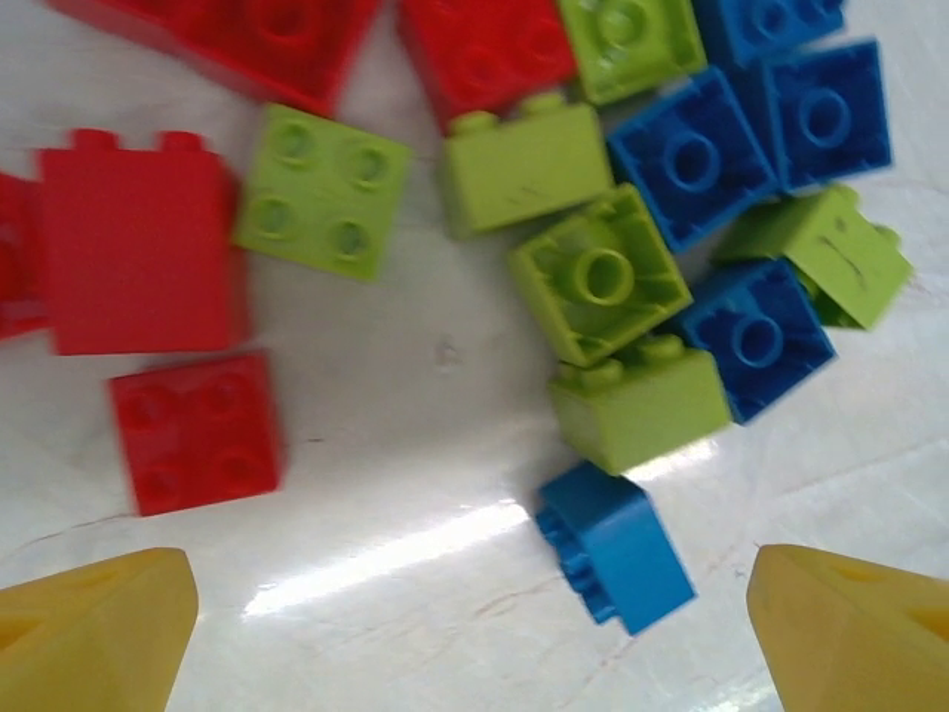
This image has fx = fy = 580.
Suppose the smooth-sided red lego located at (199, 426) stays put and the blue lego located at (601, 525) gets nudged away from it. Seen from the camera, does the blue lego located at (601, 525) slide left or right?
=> right
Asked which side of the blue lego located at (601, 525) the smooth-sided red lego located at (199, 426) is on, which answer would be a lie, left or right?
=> right
